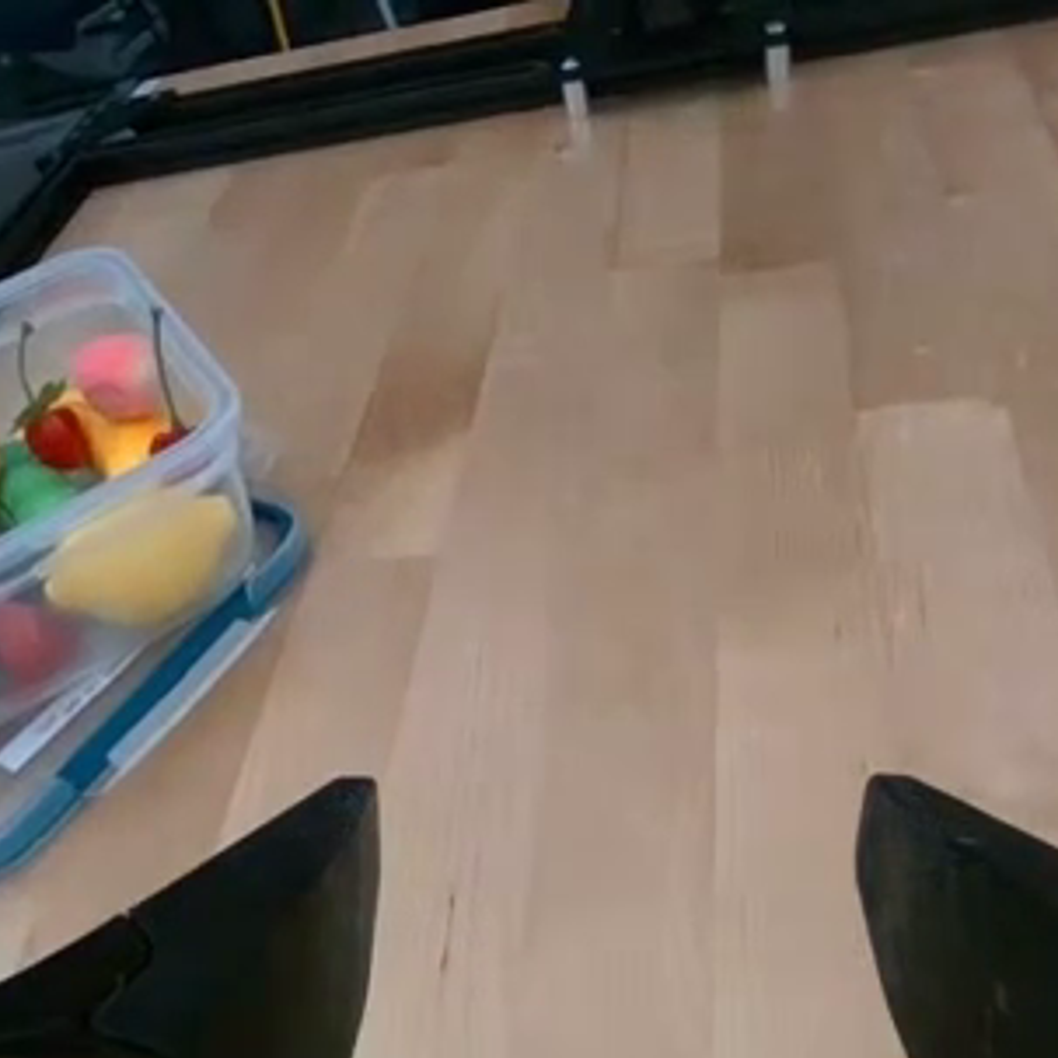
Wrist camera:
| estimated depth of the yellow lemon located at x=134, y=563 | 33.7 centimeters |
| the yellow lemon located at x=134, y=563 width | 5.9 centimeters |
